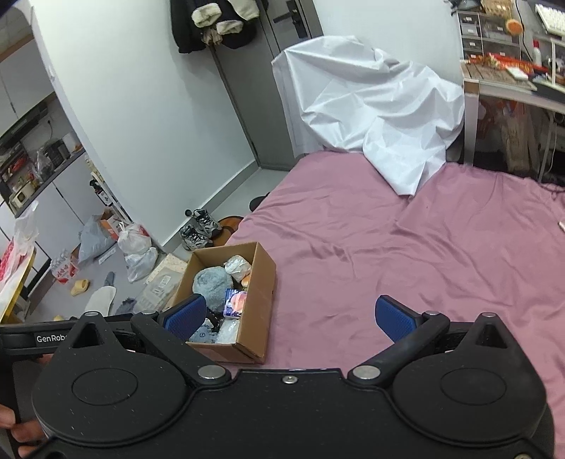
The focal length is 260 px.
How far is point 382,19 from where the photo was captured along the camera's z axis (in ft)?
2.412

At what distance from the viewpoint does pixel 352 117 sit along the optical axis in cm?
77.8

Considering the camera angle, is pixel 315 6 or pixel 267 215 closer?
pixel 267 215

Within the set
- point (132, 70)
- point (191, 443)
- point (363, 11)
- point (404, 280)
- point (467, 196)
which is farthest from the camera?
point (132, 70)

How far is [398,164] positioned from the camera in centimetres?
62.3

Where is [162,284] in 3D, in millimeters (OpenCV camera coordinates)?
(-630, 253, 1188)

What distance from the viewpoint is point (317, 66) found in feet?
2.514

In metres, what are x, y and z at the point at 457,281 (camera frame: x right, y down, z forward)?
(0.273, 0.079, 0.361)

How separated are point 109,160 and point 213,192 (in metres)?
0.718

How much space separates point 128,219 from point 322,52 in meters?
1.422

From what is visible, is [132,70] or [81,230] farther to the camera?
[81,230]

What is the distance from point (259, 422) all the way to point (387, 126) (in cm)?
82.4

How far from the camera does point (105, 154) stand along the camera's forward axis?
1.049 m

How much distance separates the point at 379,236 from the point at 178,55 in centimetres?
146.5

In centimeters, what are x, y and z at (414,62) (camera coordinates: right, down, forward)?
(47.0, -64.3, 76.2)

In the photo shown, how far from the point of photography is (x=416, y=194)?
1.745 ft

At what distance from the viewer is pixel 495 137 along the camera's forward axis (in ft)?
2.561

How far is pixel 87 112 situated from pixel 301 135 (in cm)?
104.8

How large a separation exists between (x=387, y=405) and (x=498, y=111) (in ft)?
3.372

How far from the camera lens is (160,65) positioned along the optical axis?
3.630 ft

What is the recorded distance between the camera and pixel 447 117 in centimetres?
60.3

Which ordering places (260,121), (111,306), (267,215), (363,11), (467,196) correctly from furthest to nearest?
(260,121) → (111,306) → (363,11) → (267,215) → (467,196)

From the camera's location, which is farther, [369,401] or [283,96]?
[283,96]
